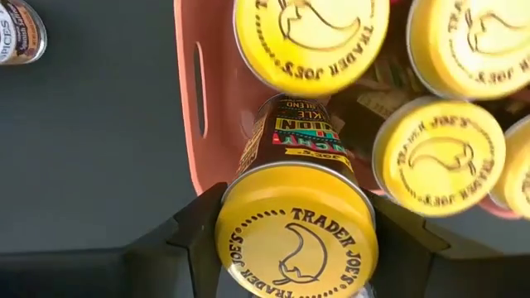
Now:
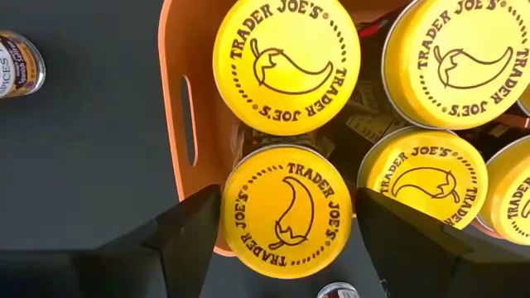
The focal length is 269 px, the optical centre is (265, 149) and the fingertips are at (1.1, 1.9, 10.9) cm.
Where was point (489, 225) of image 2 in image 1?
[501, 201]
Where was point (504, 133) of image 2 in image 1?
[521, 109]
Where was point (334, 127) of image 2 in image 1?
[345, 103]
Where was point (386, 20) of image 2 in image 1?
out of view
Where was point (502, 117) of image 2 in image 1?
[521, 93]
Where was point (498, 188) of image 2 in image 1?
[513, 162]
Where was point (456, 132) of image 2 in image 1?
[478, 102]
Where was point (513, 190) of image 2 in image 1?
[526, 165]
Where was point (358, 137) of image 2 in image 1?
[370, 113]
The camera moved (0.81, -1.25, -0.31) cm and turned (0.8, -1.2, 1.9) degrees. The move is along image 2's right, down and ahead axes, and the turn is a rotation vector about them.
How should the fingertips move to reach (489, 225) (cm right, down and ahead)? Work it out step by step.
Match in image 1: (501, 201)
Lens distortion: small
Corrected for the turn = (501, 201) rotated by (-0.8, 1.2, -1.9) degrees = (514, 198)
Shift in y = 198 - 225 = -27 px
Pixels from centre = 198 - 149 = 49 px
Depth = (focal length · move down - pixels from centre · move ahead) / shift = (269 · (-1.25) - 49 · (-0.31)) / (-27) = (-336.25 - (-15.19)) / (-27) = -321.06 / (-27) = 11.9 cm
Right of the camera = (x - centre x) · depth / focal length = (489 - 265) · 11.9 / 269 = 9.9 cm
Down from the camera = (y - centre y) · depth / focal length = (225 - 149) · 11.9 / 269 = 3.4 cm
From the fingertips = (right, down, depth) - fingertips = (9.9, 3.4, 11.9) - (1.1, 1.9, 10.9) = (8.8, 1.5, 1.0) cm
If I closed now, would that point be between the fingertips? no
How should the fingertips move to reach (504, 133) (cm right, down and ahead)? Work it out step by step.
Match in image 1: (521, 109)
Lens distortion: small
Corrected for the turn = (521, 109) rotated by (-0.8, 1.2, -1.9) degrees = (530, 103)
Shift in y = 103 - 133 = -30 px
Pixels from centre = 103 - 149 = -46 px
Depth = (focal length · move down - pixels from centre · move ahead) / shift = (269 · (-1.25) - (-46) · (-0.31)) / (-30) = (-336.25 - 14.26) / (-30) = -350.51 / (-30) = 11.7 cm
Right of the camera = (x - centre x) · depth / focal length = (504 - 265) · 11.7 / 269 = 10.4 cm
Down from the camera = (y - centre y) · depth / focal length = (133 - 149) · 11.7 / 269 = -0.7 cm
From the fingertips = (right, down, depth) - fingertips = (10.4, -0.7, 11.7) - (1.1, 1.9, 10.9) = (9.3, -2.6, 0.8) cm
If I closed now, would that point be between the fingertips? no
